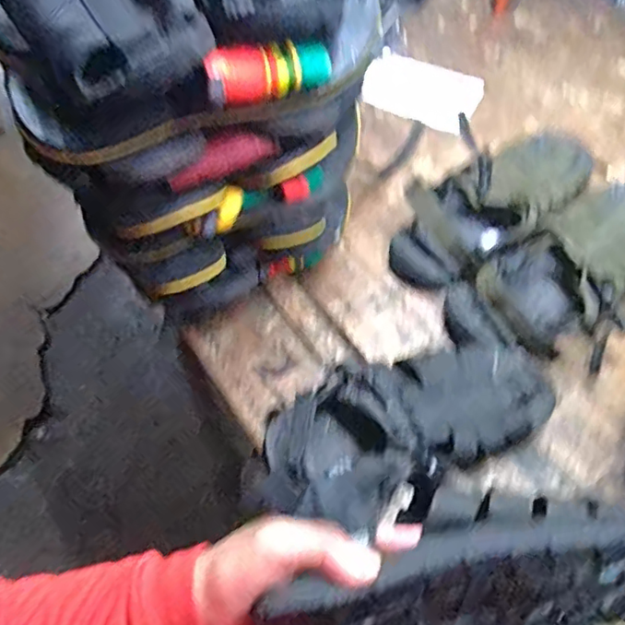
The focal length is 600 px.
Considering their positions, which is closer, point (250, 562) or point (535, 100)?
point (250, 562)

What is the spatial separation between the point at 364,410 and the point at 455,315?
14.7 cm

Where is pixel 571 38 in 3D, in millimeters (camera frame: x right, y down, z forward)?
(395, -417, 912)

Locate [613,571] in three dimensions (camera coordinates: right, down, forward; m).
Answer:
(0.181, 0.156, 0.352)

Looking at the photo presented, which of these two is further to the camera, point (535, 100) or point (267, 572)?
point (535, 100)

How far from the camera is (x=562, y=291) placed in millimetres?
625

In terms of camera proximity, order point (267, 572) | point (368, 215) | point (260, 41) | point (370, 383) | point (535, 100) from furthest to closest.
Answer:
point (535, 100), point (368, 215), point (370, 383), point (260, 41), point (267, 572)

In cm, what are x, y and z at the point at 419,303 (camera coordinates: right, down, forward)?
(11.7, -0.9, 65.2)

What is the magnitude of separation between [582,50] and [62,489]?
124.6 cm

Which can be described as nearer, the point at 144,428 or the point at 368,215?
the point at 368,215

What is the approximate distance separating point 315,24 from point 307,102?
0.060m

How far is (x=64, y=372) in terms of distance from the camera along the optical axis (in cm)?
135.2

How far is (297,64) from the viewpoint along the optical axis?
1.383 feet

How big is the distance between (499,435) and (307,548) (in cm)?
25.0

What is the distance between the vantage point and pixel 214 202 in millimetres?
493

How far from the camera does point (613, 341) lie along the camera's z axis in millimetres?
604

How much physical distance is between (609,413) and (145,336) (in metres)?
1.061

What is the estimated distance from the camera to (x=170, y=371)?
4.501 ft

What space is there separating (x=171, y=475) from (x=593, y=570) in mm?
1073

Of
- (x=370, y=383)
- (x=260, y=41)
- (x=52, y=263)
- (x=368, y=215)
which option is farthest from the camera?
(x=52, y=263)

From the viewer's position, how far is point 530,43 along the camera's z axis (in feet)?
2.979

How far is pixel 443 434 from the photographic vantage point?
50.5 cm

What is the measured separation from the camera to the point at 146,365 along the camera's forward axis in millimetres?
1375
